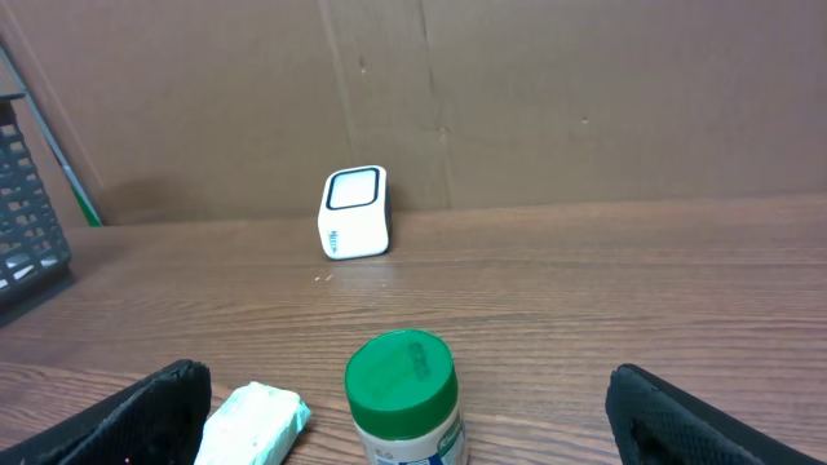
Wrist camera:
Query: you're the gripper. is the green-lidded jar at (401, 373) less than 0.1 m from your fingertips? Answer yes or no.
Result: No.
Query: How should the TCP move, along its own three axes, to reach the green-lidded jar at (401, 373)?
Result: 0.006 m to the left / 0.104 m down / 0.113 m forward.
